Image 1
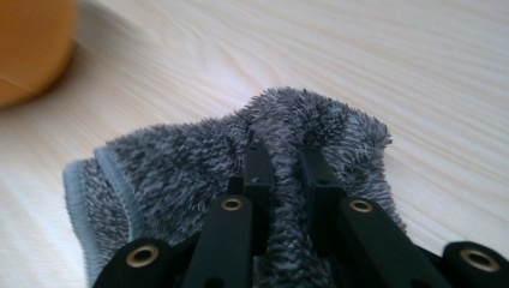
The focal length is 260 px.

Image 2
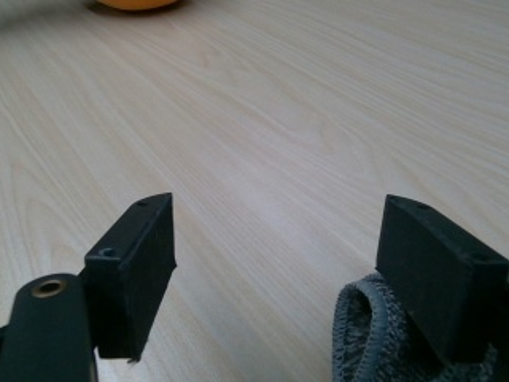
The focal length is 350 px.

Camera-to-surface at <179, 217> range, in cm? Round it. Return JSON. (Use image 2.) {"result_cm": 19}
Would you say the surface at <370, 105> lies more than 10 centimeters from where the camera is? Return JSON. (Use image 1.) {"result": true}
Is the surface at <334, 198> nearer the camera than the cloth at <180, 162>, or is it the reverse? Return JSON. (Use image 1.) {"result": "surface at <334, 198>"}
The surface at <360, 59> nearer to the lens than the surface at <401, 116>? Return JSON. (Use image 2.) {"result": false}
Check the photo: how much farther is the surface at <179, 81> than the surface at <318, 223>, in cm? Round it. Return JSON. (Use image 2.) {"result_cm": 10}
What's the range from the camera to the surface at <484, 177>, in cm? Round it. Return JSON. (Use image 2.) {"result_cm": 21}
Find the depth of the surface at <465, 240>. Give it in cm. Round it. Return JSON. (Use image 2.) {"result_cm": 7}
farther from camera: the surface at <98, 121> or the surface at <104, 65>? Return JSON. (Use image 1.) {"result": "surface at <104, 65>"}
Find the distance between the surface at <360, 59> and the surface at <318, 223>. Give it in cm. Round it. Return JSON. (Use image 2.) {"result_cm": 18}
